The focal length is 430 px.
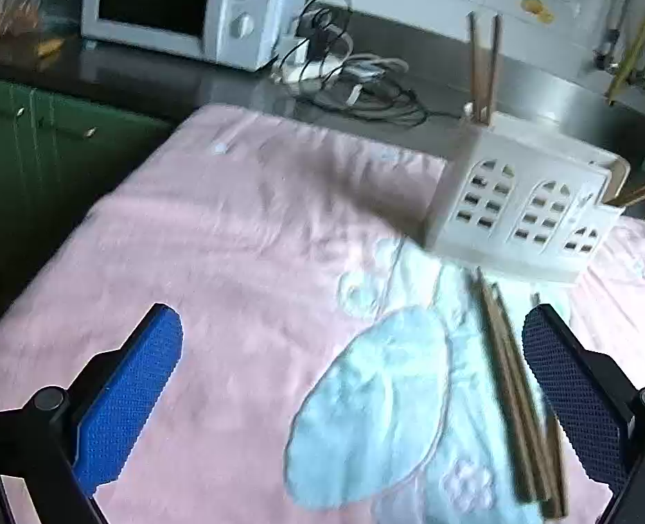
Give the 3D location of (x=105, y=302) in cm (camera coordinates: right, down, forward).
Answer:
(-16.2, 3.6, 29.1)

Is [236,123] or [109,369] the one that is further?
[236,123]

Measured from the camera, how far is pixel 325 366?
11.78 inches

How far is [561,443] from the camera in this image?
0.27 m

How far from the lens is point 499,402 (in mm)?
297

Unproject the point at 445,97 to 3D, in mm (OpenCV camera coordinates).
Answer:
(285, -376, 906)

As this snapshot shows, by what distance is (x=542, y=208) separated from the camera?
0.36 metres

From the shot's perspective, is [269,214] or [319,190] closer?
[269,214]

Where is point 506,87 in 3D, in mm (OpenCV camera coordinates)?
(485, -448, 983)

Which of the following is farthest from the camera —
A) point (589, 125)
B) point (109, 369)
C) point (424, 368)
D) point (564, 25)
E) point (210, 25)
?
point (589, 125)

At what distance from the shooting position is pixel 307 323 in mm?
325

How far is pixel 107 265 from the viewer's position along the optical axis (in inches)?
12.49

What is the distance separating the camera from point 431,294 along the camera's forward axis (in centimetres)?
37.6

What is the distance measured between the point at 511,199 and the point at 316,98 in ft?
1.51

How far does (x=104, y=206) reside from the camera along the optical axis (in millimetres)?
366

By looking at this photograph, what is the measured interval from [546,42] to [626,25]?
0.26m

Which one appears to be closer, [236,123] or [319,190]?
[319,190]

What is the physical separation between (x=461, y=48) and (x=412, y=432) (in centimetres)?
97.9

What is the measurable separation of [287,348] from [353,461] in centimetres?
9.5

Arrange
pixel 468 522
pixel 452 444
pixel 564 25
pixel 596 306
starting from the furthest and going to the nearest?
1. pixel 564 25
2. pixel 596 306
3. pixel 452 444
4. pixel 468 522

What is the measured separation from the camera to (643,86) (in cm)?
86.6

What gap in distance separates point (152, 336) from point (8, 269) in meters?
1.23

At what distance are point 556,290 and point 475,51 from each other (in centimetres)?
27.0
